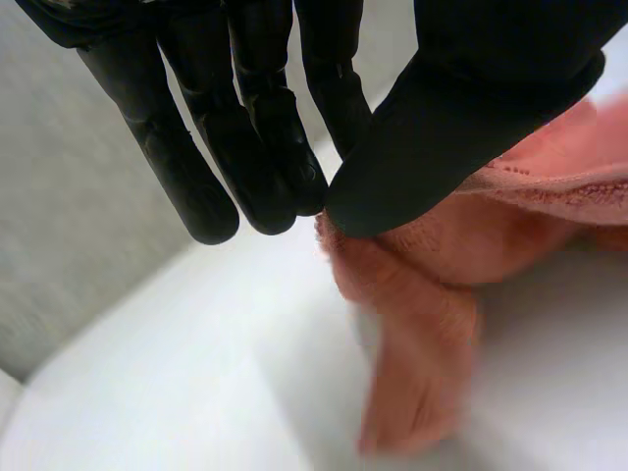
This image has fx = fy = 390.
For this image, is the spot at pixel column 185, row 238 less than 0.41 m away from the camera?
No
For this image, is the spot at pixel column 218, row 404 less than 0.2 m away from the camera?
No
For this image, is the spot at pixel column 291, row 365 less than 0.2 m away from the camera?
No
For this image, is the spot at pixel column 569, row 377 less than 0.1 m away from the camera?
No
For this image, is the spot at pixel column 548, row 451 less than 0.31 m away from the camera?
Yes
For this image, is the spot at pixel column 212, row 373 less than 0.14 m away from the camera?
No
